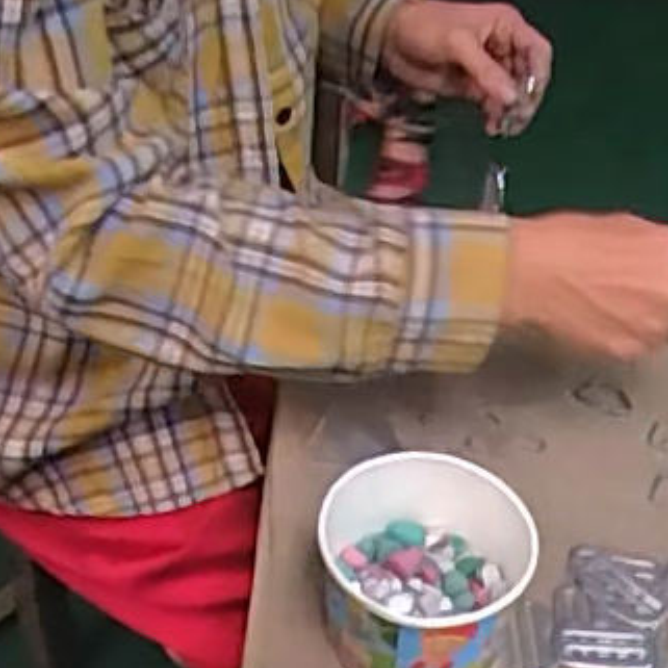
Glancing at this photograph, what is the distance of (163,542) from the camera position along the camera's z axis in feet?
2.484

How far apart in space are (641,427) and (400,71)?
0.991 feet

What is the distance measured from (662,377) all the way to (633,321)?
0.425ft

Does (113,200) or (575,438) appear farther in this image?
(575,438)

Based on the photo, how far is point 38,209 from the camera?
57.9cm

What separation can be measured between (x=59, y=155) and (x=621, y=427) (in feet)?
1.085

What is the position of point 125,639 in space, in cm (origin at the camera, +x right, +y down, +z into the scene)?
(-23.4, 34.5, 137.0)

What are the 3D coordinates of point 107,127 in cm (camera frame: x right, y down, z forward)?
(-10.5, -9.5, 58.0)

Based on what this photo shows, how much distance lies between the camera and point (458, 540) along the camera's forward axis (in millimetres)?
564

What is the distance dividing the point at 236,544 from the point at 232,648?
79 mm

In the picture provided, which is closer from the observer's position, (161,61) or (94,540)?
(161,61)

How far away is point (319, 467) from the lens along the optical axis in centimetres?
63.8

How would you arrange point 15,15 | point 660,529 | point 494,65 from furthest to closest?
point 494,65 > point 660,529 > point 15,15

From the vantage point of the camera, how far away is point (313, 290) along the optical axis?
1.882 feet

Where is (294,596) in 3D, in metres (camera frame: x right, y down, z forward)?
(-0.019, 0.127, 0.582)

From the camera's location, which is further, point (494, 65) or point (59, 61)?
point (494, 65)

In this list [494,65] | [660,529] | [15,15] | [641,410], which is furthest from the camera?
[494,65]

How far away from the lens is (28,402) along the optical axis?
75.6 centimetres

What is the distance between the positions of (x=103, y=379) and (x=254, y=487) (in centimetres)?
11.2

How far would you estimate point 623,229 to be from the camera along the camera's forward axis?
1.923 ft

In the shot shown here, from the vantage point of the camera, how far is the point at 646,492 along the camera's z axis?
0.627 metres

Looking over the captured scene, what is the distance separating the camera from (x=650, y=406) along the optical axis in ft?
2.240

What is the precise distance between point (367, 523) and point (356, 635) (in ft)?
0.225
